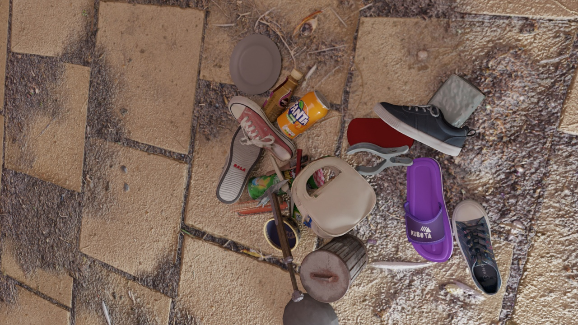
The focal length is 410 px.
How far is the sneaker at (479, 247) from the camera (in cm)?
99.4
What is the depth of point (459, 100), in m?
0.98
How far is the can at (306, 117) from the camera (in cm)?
115.6
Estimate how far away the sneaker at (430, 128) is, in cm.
97.9
